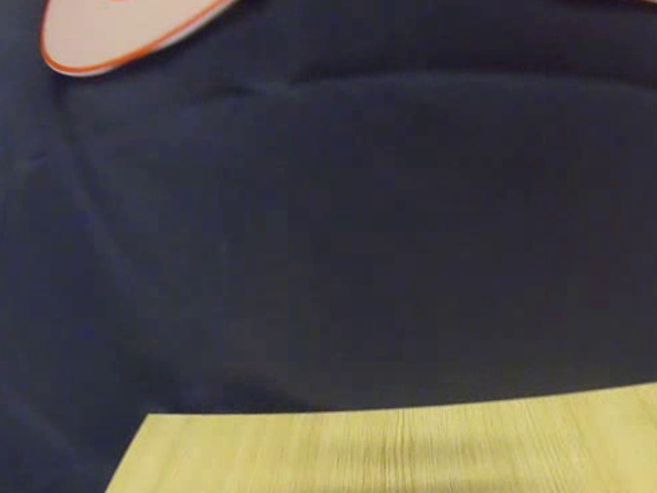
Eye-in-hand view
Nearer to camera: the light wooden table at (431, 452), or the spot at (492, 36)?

spot at (492, 36)

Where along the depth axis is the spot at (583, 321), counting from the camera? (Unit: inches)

11.5

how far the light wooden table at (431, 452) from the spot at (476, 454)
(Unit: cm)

3.8

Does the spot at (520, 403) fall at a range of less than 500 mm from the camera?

yes

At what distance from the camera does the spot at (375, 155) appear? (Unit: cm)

27.0

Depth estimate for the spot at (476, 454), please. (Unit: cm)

29.3

